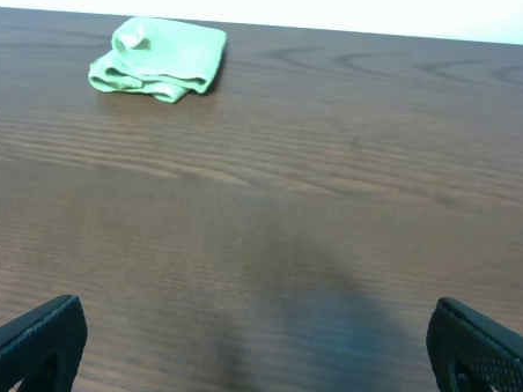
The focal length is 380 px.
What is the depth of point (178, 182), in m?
0.33
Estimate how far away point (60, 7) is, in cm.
61.0
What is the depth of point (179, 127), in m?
0.38
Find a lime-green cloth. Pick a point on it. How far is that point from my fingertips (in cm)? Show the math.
Where the fingertips would meet: pixel (250, 317), depth ≈ 9.5 cm
Lime-green cloth: pixel (162, 60), depth ≈ 42.4 cm
Ahead = object depth − fingertip depth = 42.4 − 9.5 = 32.9 cm
Right of the fingertips ≈ -10.2 cm
Down from the fingertips ≈ -17.4 cm
Total distance = √(ahead² + right² + down²) = √(32.9² + (-10.2)² + (-17.4)²) = 38.6 cm
